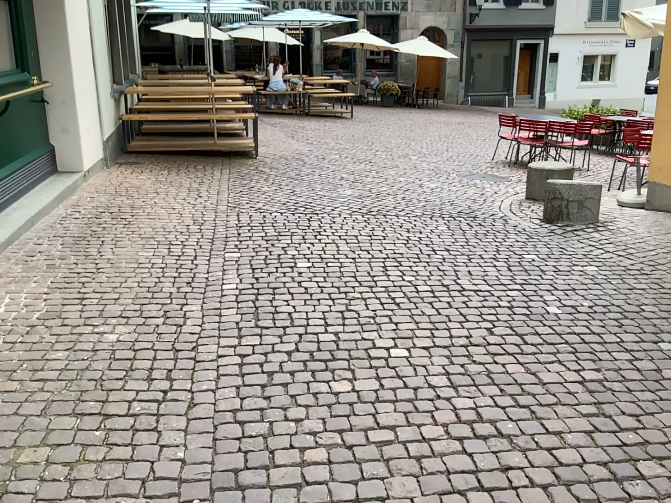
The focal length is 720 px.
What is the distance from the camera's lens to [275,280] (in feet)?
15.5

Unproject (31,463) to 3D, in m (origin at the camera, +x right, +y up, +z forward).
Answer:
(-1.11, -0.77, 2.63)

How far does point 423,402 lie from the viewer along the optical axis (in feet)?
10.2

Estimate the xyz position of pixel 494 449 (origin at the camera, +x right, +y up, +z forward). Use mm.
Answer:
(610, -759, 2747)

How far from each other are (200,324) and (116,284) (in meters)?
0.91

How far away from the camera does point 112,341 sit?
3738 millimetres

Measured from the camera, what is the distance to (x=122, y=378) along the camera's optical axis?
3332 millimetres

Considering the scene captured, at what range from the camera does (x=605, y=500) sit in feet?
7.96

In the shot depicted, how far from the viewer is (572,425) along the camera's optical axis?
9.59ft

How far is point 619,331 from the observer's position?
399cm

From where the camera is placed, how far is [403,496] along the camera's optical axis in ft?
8.07

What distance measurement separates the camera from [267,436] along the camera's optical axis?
2.85m

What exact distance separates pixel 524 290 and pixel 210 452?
263 cm

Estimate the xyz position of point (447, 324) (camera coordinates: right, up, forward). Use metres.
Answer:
(0.63, -0.41, 4.05)

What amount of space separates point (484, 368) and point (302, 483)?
1.28 m
